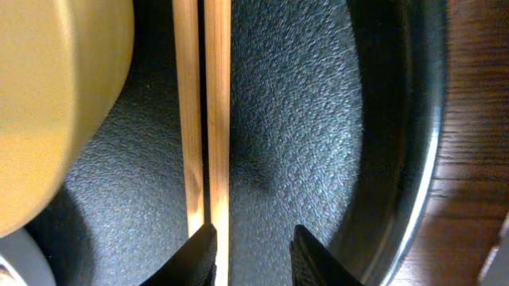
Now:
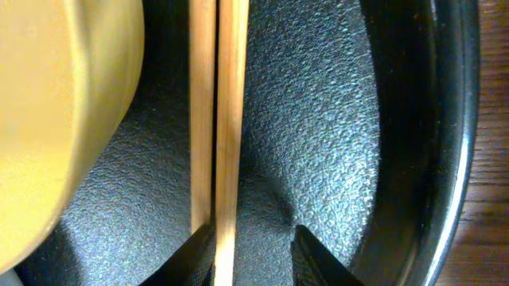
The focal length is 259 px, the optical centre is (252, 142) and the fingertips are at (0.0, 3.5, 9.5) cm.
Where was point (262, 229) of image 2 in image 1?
[254, 198]
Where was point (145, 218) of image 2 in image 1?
[146, 188]
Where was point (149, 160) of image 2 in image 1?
[146, 135]
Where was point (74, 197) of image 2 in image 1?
[80, 170]
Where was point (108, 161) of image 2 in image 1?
[109, 136]
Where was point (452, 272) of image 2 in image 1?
[429, 243]
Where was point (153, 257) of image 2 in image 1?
[156, 225]
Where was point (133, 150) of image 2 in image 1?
[131, 125]
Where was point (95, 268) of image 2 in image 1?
[103, 235]
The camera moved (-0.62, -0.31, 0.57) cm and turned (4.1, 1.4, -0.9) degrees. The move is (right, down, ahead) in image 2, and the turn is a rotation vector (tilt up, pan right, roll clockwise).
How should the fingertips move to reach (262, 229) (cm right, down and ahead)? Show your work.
Match in image 1: (254, 198)
Lens distortion: small
Corrected for the turn = (254, 198) rotated by (-4.1, -1.4, 0.9) degrees = (247, 218)
Parallax in x = 247 − 262 = -15 px
Pixels from centre = 247 − 252 = -5 px
Depth = (focal length × move right − pixels from centre × move ahead) ÷ parallax = (259 × (-0.62) − (-5) × 0.57) ÷ (-15) = (-160.58 − (-2.85)) ÷ (-15) = -157.73 ÷ (-15) = 10.5 cm
Right of the camera = (x − centre x) × depth ÷ focal length = (262 − 252) × 10.5 ÷ 259 = 0.4 cm
Down from the camera = (y − centre y) × depth ÷ focal length = (229 − 142) × 10.5 ÷ 259 = 3.5 cm
Offset = (right, down, depth) − fingertips = (0.4, 3.5, 10.5) − (0.0, 3.5, 9.5) = (0.4, 0.0, 1.0) cm
Between the fingers? maybe
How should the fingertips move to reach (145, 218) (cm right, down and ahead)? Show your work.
Match in image 1: (146, 188)
Lens distortion: small
Corrected for the turn = (146, 188) rotated by (-4.1, -1.4, 0.9) degrees = (136, 206)
Parallax in y = 206 − 218 = -12 px
Pixels from centre = 206 − 142 = 64 px
Depth = (focal length × move down − pixels from centre × move ahead) ÷ parallax = (259 × (-0.31) − 64 × 0.57) ÷ (-12) = (-80.29 − 36.48) ÷ (-12) = -116.77 ÷ (-12) = 9.7 cm
Right of the camera = (x − centre x) × depth ÷ focal length = (145 − 252) × 9.7 ÷ 259 = -4.0 cm
Down from the camera = (y − centre y) × depth ÷ focal length = (218 − 142) × 9.7 ÷ 259 = 2.8 cm
Offset = (right, down, depth) − fingertips = (-4.0, 2.8, 9.7) − (0.0, 3.5, 9.5) = (-4.0, -0.7, 0.2) cm
Between the fingers? maybe
